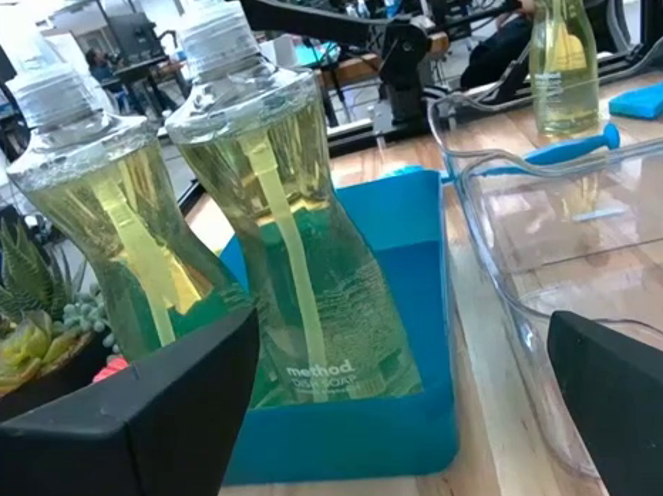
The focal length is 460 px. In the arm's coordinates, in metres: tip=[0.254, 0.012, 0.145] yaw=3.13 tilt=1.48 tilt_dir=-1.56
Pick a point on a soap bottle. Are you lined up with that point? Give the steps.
Soap bottle: pixel (246, 130)
Spot straight below the gripper: below the image
Error right in the image: about -0.044 m
Error up in the image: about 0.080 m
Image right, in the arm's axes = (cos(yaw), sin(yaw)) = (cos(3.13), sin(3.13)) = (-1.000, 0.012)
Image up, in the arm's axes = (-sin(yaw), cos(yaw)) = (-0.012, -1.000)
Move = error right * image right + error up * image up = -0.044 * (-1.000, 0.012) + 0.080 * (-0.012, -1.000) = (0.043, -0.081) m
New position = tip + move = (0.254, 0.012) + (0.043, -0.081) = (0.297, -0.069) m
Length of the move = sqrt(0.043^2 + (-0.081)^2) = 0.092 m
Lined up (within 0.02 m)? 0.092 >= 0.02, so no
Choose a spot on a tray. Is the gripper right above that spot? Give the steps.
Tray: pixel (366, 437)
Spot straight below the gripper: below the image
Error right in the image: about -0.046 m
Error up in the image: about 0.079 m
Image right, in the arm's axes = (cos(yaw), sin(yaw)) = (cos(3.13), sin(3.13)) = (-1.000, 0.012)
Image up, in the arm's axes = (-sin(yaw), cos(yaw)) = (-0.012, -1.000)
Move = error right * image right + error up * image up = -0.046 * (-1.000, 0.012) + 0.079 * (-0.012, -1.000) = (0.045, -0.080) m
New position = tip + move = (0.254, 0.012) + (0.045, -0.080) = (0.299, -0.068) m
Length of the move = sqrt(0.045^2 + (-0.080)^2) = 0.092 m
Lined up (within 0.02 m)? 0.092 >= 0.02, so no
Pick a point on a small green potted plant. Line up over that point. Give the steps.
Small green potted plant: pixel (37, 329)
Spot straight below the gripper: below the image
Error right in the image: about -0.281 m
Error up in the image: about 0.189 m
Image right, in the arm's axes = (cos(yaw), sin(yaw)) = (cos(3.13), sin(3.13)) = (-1.000, 0.012)
Image up, in the arm's axes = (-sin(yaw), cos(yaw)) = (-0.012, -1.000)
Move = error right * image right + error up * image up = -0.281 * (-1.000, 0.012) + 0.189 * (-0.012, -1.000) = (0.279, -0.192) m
New position = tip + move = (0.254, 0.012) + (0.279, -0.192) = (0.533, -0.180) m
Length of the move = sqrt(0.279^2 + (-0.192)^2) = 0.339 m
Lined up before the move (within 0.02 m)? 0.339 >= 0.02, so no
